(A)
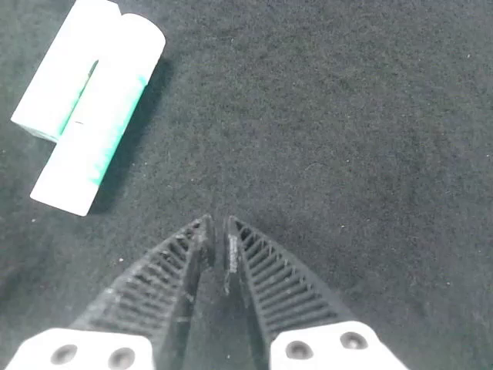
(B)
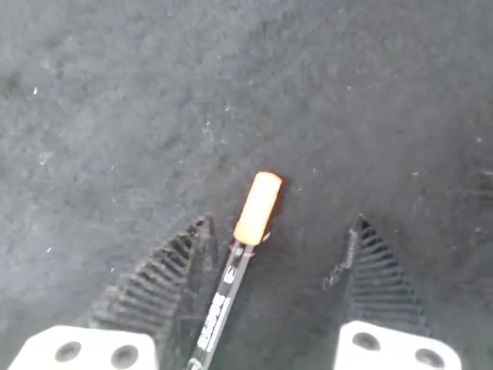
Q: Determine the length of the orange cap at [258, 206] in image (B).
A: Roughly 2.9 centimetres
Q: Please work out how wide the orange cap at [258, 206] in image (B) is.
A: Roughly 1.1 centimetres
